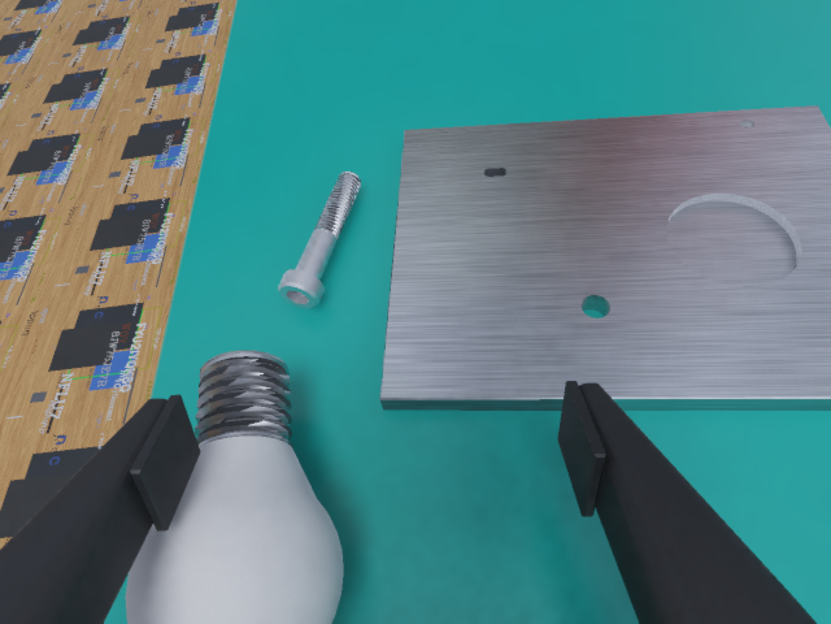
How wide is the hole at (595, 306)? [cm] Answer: 0.9
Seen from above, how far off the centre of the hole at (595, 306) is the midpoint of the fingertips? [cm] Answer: 8.2
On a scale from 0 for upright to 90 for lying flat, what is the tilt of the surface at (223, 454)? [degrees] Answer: 68
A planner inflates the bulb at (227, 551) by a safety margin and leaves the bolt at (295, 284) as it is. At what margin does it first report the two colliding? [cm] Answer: 3.5
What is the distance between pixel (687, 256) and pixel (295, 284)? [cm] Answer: 13.6
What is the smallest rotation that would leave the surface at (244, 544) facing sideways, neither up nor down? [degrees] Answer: 66
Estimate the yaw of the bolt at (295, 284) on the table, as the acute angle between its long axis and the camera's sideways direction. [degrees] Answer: 75
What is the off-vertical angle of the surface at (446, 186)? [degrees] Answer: 90
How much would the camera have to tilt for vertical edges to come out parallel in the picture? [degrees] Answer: 56
